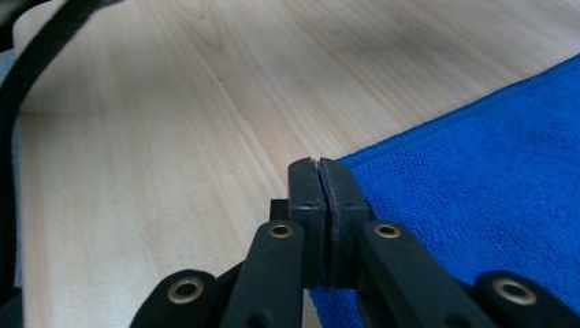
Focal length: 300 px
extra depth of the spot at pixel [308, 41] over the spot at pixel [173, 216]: 2.1 inches
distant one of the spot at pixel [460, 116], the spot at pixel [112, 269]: The spot at pixel [460, 116]
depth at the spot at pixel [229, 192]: 5.5 inches
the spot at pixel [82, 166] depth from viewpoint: 6.1 inches
